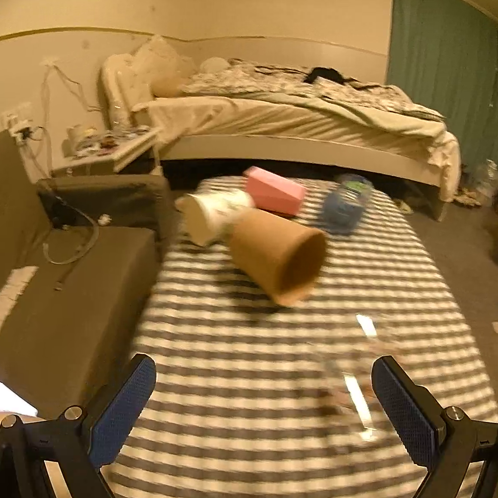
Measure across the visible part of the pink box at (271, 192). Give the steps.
Real size ≈ 9.6 cm
Edges: (245, 183), (302, 204)
Apparent size = √((302 − 245)² + (204 − 183)²) = 61 px
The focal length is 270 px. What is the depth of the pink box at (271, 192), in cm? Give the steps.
Depth = focal length × real size / apparent size = 270 × 9.6 / 61 = 42.5 cm
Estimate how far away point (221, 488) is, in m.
0.159
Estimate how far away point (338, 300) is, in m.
0.304
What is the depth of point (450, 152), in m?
1.153
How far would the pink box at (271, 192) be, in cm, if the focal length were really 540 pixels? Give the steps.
Depth = focal length × real size / apparent size = 540 × 9.6 / 61 = 85.0 cm
